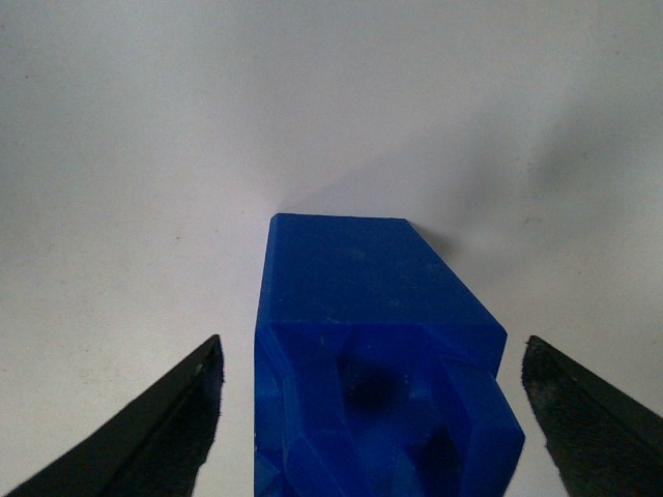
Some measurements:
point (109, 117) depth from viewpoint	11.8 cm.
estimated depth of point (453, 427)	6.7 cm.
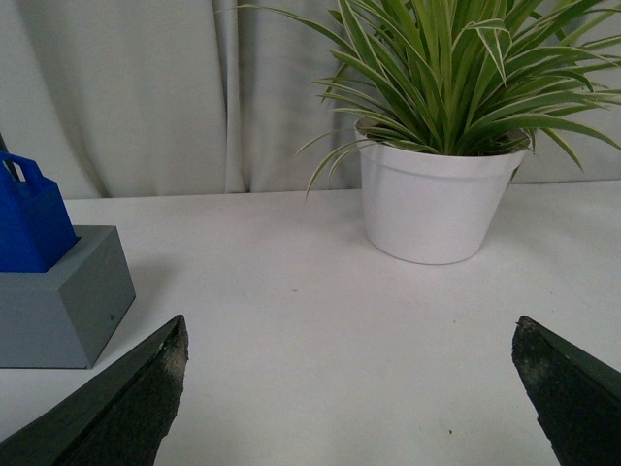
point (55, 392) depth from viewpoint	29.2 cm.
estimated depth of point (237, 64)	48.3 cm.
